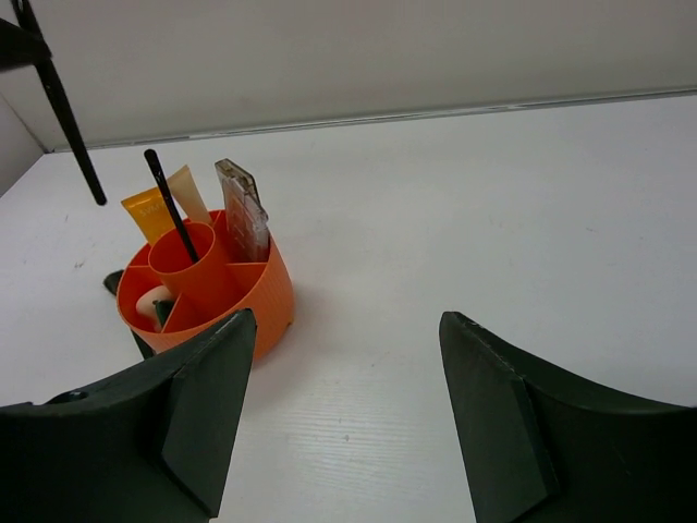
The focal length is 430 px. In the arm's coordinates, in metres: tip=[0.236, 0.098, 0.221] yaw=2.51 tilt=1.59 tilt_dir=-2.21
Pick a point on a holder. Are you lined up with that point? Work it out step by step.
Holder: pixel (214, 288)
Going straight down, the gripper lands at: (409, 489)
Gap right in the image ≈ -0.148 m
Gap up in the image ≈ 0.147 m
Image right, in the arm's axes = (cos(yaw), sin(yaw)) = (cos(2.51), sin(2.51)) = (-0.807, 0.590)
Image up, in the arm's axes = (-sin(yaw), cos(yaw)) = (-0.590, -0.807)
Move = gap right × image right + gap up × image up = -0.148 × (-0.807, 0.590) + 0.147 × (-0.590, -0.807) = (0.033, -0.206) m
Goal = tip + move = (0.236, 0.098) + (0.033, -0.206) = (0.269, -0.108) m
Distance to move = √(0.033² + (-0.206)²) = 0.209 m
Lined up (within 0.02 m)? 0.209 ≥ 0.02, so no
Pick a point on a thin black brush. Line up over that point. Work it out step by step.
Thin black brush: pixel (150, 157)
Going straight down, the gripper lands at: (409, 489)
Gap right in the image ≈ -0.180 m
Gap up in the image ≈ 0.220 m
Image right, in the arm's axes = (cos(yaw), sin(yaw)) = (cos(2.51), sin(2.51)) = (-0.807, 0.590)
Image up, in the arm's axes = (-sin(yaw), cos(yaw)) = (-0.590, -0.807)
Move = gap right × image right + gap up × image up = -0.180 × (-0.807, 0.590) + 0.220 × (-0.590, -0.807) = (0.015, -0.284) m
Goal = tip + move = (0.236, 0.098) + (0.015, -0.284) = (0.251, -0.186) m
Distance to move = √(0.015² + (-0.284)²) = 0.284 m
Lined up already (within 0.02 m)? 0.284 ≥ 0.02, so no
